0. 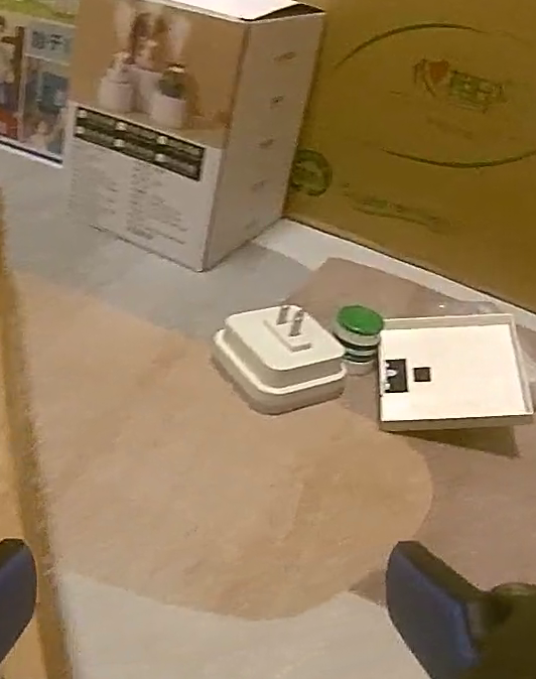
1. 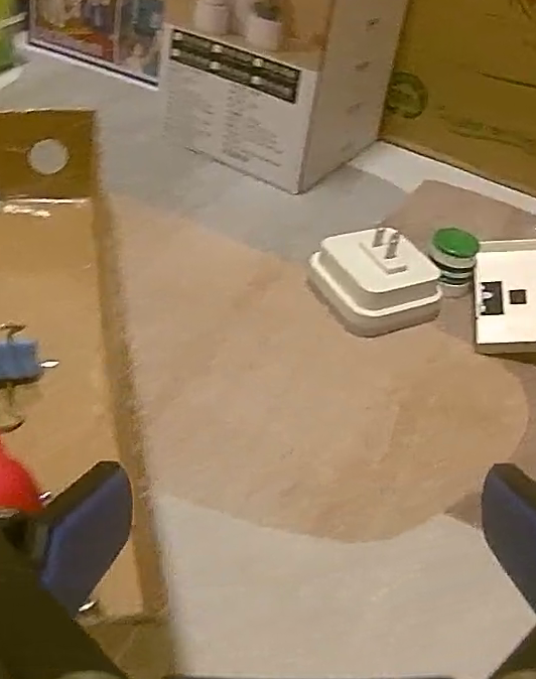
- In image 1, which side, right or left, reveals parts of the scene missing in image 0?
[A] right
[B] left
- [B] left
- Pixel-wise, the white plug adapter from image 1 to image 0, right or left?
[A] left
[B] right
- [A] left
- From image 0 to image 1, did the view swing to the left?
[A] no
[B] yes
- [B] yes
